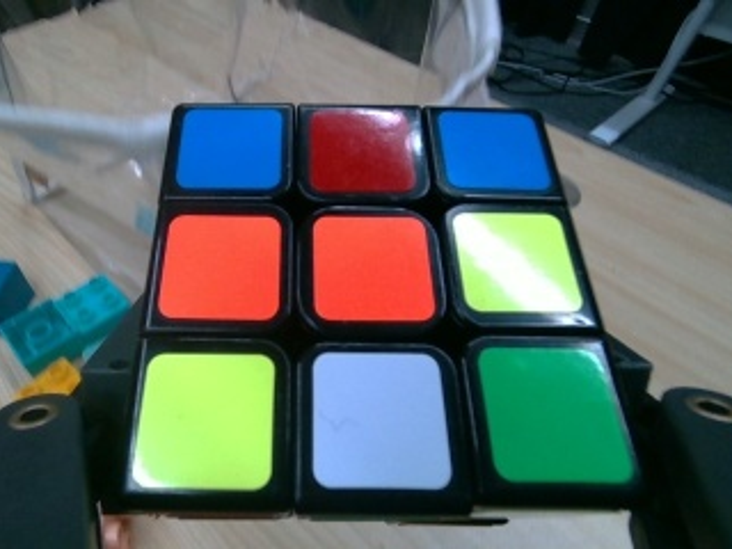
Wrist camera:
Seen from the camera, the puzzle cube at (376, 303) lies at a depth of 0.07 m.
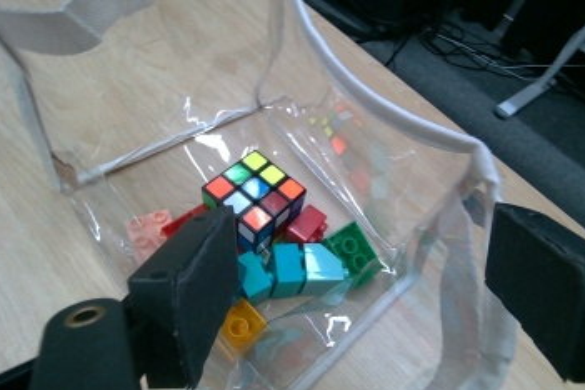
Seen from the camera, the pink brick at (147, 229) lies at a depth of 0.27 m.
